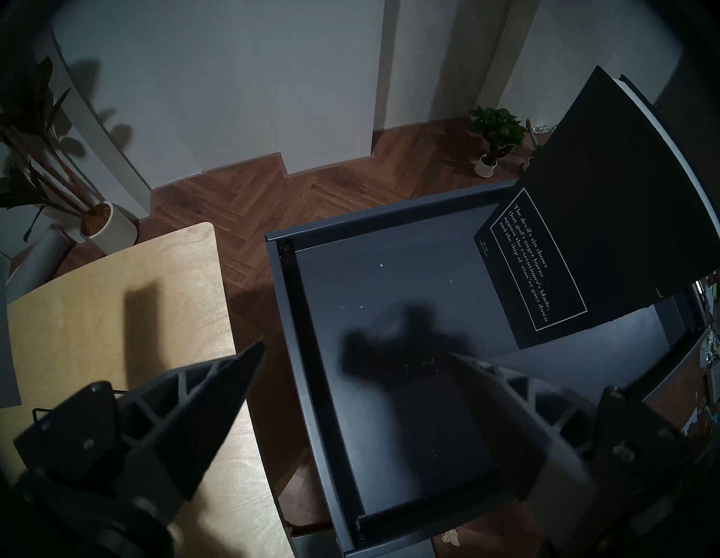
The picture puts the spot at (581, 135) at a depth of 7.5 in.
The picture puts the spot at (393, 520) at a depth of 10.1 in.
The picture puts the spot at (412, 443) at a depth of 11.6 in.
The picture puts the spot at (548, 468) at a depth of 2.2 in.
